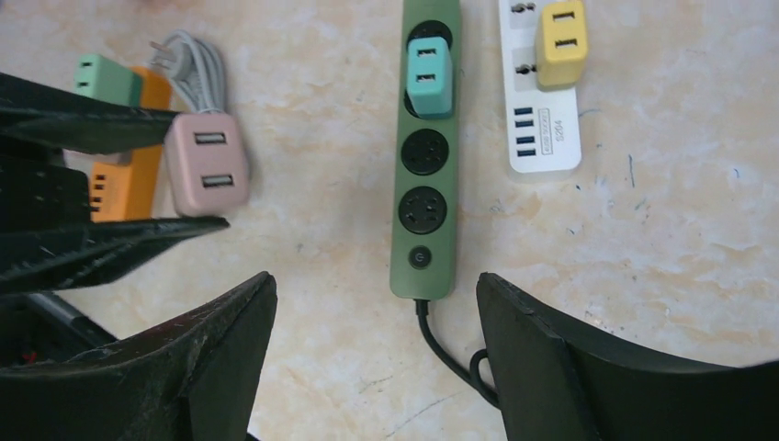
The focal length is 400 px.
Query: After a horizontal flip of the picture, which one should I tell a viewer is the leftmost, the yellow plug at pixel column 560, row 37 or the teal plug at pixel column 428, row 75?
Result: the yellow plug
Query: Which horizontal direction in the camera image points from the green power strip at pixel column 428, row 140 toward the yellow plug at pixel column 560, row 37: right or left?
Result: right
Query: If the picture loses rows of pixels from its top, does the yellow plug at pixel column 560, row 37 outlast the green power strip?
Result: no
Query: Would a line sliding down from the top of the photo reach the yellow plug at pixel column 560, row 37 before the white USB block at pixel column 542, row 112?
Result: yes
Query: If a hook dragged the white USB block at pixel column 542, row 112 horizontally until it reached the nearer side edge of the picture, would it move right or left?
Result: right
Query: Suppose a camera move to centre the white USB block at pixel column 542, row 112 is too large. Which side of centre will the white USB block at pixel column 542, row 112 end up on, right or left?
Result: left
